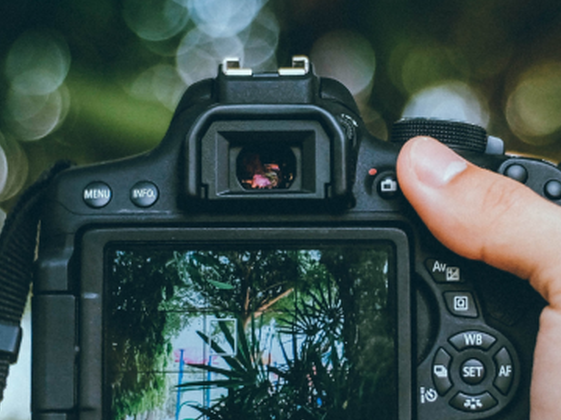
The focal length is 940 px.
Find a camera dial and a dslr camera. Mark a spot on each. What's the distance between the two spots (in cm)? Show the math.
Camera dial: pixel (447, 135), depth ≈ 20.9 cm
Dslr camera: pixel (275, 305), depth ≈ 20.5 cm
Gap across the image ≈ 5.4 cm
Depth gap = 20.9 - 20.5 = 0.4 cm
Total distance = √(gap across the image² + depth gap²) = √(5.4² + 0.4²) = 5.4 cm
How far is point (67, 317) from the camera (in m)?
0.203
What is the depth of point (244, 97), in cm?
20.6
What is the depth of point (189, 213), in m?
0.205
